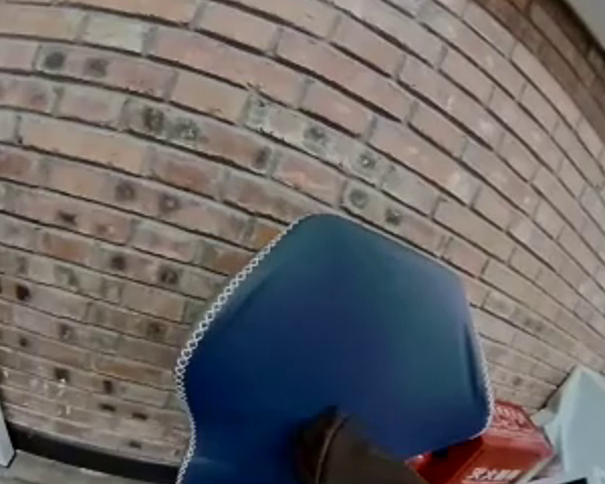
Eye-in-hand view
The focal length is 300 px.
<question>Would the point at (339, 400) be more than 750 millimeters from the camera in this shot?</question>
<answer>No</answer>
<question>Which is the more faraway one, the point at (311, 75) or the point at (478, 386)?</question>
<answer>The point at (311, 75)</answer>
<question>Pick the farther one: the point at (71, 283) or the point at (489, 230).</question>
<answer>The point at (489, 230)</answer>
<question>Work out which of the point at (581, 329) and the point at (305, 91) is closer to the camera.</question>
<answer>The point at (305, 91)</answer>
<question>From the point at (581, 329), how far is the point at (339, 400)? Report lengths in mm.</question>
<answer>912 millimeters</answer>
<question>Distance, the point at (489, 230) to the point at (311, 75)? Report lengths in mm.</question>
<answer>447 millimeters</answer>
<question>Straight-line distance, the point at (478, 386) to the point at (305, 91)? Report lengths in mm.</question>
<answer>526 millimeters</answer>
